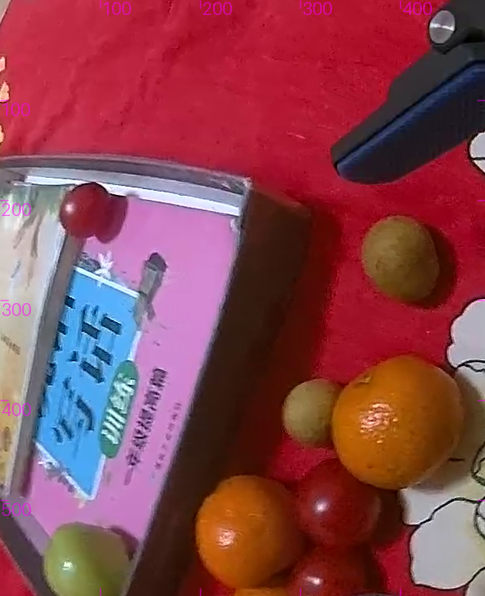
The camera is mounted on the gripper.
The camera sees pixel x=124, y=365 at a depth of 241 mm.
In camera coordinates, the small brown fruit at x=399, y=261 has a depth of 148 mm.
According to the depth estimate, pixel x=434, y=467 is 135 mm from the camera.
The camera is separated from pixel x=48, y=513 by 272 mm.
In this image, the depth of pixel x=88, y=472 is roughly 250 mm.
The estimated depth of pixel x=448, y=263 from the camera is 154 mm.
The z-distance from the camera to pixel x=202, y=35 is 244 mm.
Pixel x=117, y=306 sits 253 mm from the camera.
